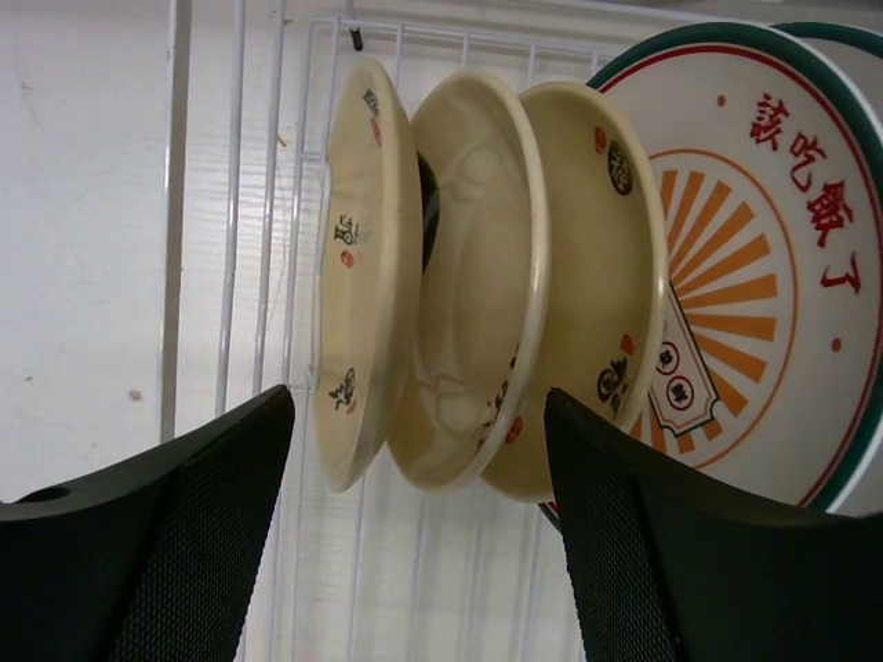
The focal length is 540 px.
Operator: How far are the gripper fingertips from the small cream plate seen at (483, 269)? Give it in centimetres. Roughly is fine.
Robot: 6
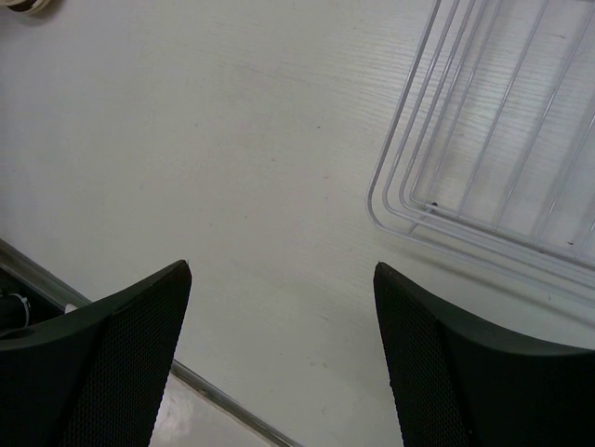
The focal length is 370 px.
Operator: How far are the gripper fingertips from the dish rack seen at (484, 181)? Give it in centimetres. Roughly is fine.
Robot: 24
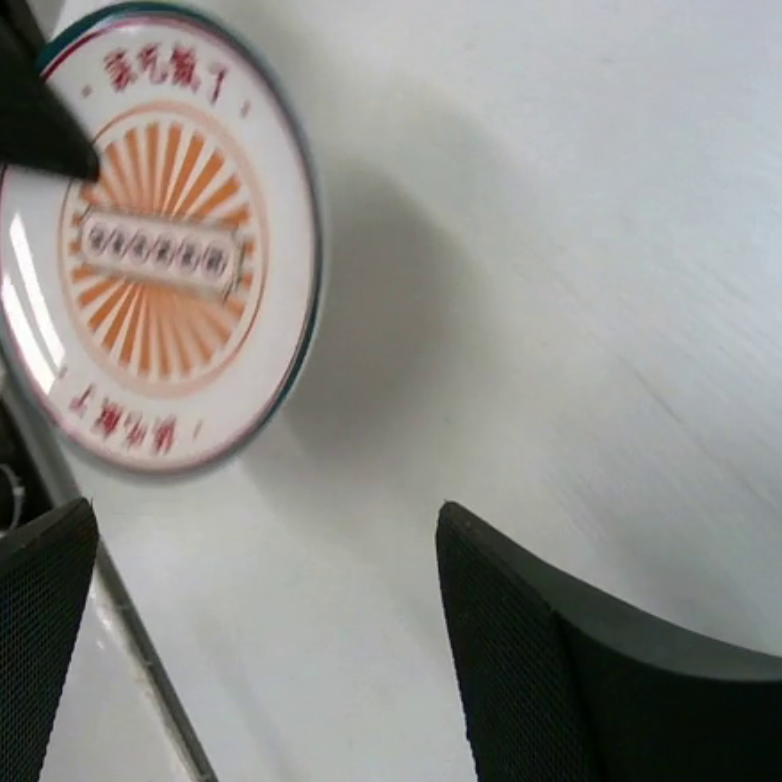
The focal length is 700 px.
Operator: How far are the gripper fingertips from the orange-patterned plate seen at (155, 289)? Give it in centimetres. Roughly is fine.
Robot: 17
